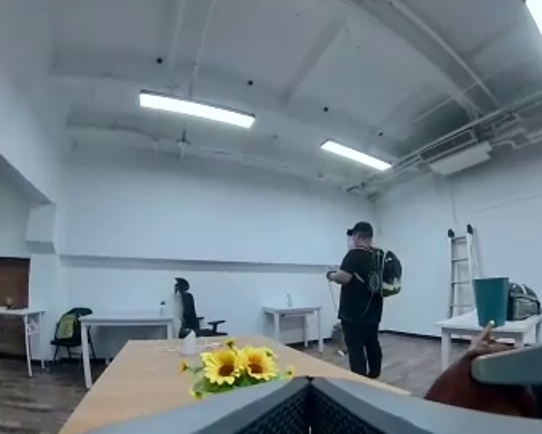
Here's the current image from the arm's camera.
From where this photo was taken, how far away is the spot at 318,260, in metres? Maybe 4.20 metres.
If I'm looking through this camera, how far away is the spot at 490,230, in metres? It's 2.74 metres away.
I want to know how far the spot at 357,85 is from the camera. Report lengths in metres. Looks like 2.80 metres.
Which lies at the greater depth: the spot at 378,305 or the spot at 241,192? The farther one is the spot at 241,192.
